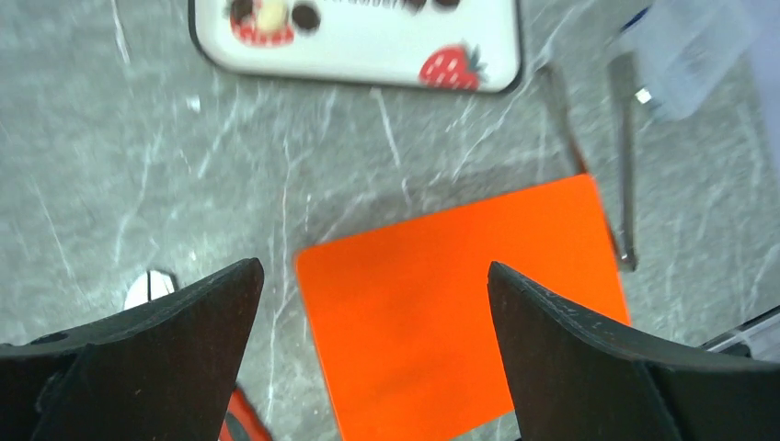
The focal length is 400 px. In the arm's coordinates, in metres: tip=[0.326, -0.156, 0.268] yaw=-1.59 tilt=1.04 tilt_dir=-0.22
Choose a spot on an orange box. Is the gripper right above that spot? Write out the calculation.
Orange box: pixel (461, 304)
Going straight down, the gripper lands at: (310, 269)
Offset right in the picture ~ 0.135 m
Offset up in the picture ~ -0.031 m
Picture right, in the arm's axes = (cos(yaw), sin(yaw)) = (cos(-1.59), sin(-1.59)) = (-0.019, -1.000)
Picture up, in the arm's axes = (-sin(yaw), cos(yaw)) = (1.000, -0.019)
Move = offset right * picture right + offset up * picture up = 0.135 * (-0.019, -1.000) + (-0.031) * (1.000, -0.019) = (-0.034, -0.134) m
Target = tip + move = (0.326, -0.156) + (-0.034, -0.134) = (0.292, -0.290) m
Distance to move = sqrt((-0.034)**2 + (-0.134)**2) = 0.138 m
Lined up (within 0.02 m)? 0.138 >= 0.02, so no
